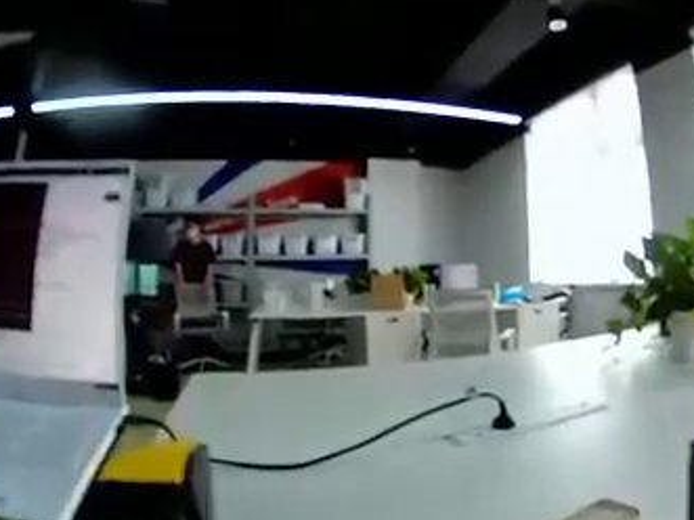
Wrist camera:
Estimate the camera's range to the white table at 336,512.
39.7 centimetres
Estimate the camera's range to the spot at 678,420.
48.7 centimetres
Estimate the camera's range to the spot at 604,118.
294.3 centimetres
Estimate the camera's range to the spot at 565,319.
288.4 centimetres
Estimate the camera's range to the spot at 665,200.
233.8 centimetres
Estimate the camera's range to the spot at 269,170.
498.3 centimetres
